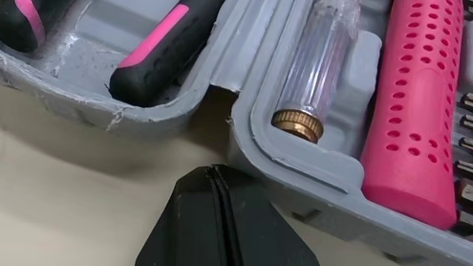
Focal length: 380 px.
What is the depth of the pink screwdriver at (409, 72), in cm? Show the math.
True span ≈ 2.1 cm
Opposite edges: (380, 71), (458, 74)
Span in the image = √((458 − 380)² + (74 − 71)²) = 78 px
Depth = focal length × true span ÷ span in the image = 380 × 2.1 ÷ 78 = 10.2 cm
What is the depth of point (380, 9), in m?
0.126
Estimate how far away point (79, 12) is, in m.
0.111
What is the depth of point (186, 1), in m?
0.103
